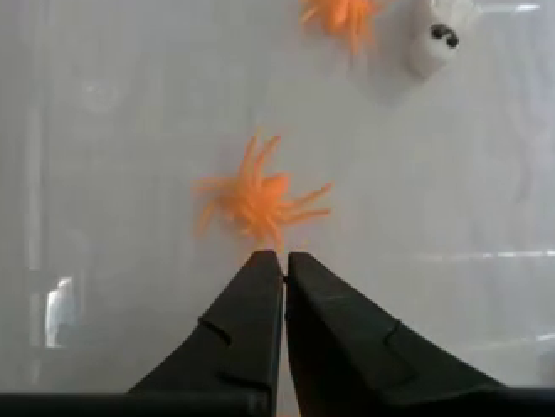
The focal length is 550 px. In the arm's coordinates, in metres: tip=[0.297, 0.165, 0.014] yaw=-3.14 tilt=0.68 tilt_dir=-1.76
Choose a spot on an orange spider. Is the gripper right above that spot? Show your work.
Orange spider: at (266, 232)
Where the gripper would land: (270, 296)
Gap right in the image ≈ 0.000 m
Gap up in the image ≈ 0.015 m
Image right, in the arm's axes = (cos(yaw), sin(yaw)) = (cos(-3.14), sin(-3.14)) = (-1.000, -0.002)
Image up, in the arm's axes = (-sin(yaw), cos(yaw)) = (0.002, -1.000)
Move = gap right · image right + gap up · image up = 0.000 · (-1.000, -0.002) + 0.015 · (0.002, -1.000) = (0.000, -0.015) m
Goal = tip + move = (0.297, 0.165) + (0.000, -0.015) = (0.297, 0.150) m
Length of the move = √(0.000² + (-0.015)²) = 0.015 m
Lined up (within 0.02 m)? 0.015 < 0.02, so yes
